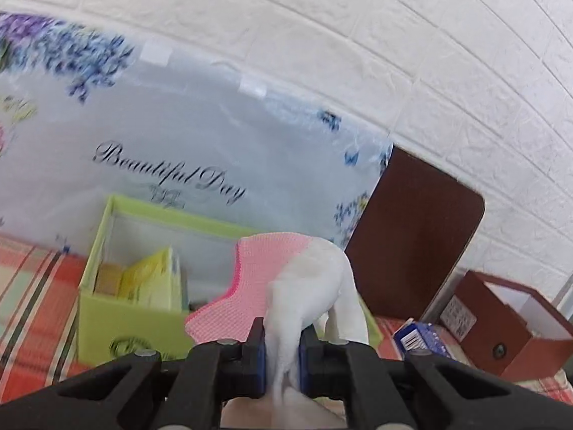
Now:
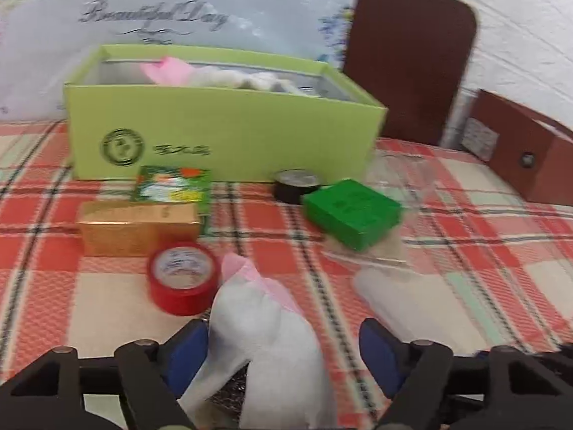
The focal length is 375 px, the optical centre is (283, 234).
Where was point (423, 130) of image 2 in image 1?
[410, 307]
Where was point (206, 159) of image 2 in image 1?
hidden
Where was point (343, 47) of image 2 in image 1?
[351, 233]
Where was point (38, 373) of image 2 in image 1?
on the gripper
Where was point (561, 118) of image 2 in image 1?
[537, 286]
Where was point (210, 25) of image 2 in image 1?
[226, 197]
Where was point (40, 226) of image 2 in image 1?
hidden
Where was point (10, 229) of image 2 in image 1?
hidden
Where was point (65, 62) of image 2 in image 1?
[70, 197]
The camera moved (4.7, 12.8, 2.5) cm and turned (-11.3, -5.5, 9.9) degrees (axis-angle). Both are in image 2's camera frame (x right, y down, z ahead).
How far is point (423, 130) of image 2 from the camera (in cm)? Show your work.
Match in image 1: (410, 307)
Lens distortion: too large to triangulate
Depth: about 54.2 cm
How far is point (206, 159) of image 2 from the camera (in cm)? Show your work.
Match in image 1: hidden, so can't triangulate
Depth: about 31.4 cm
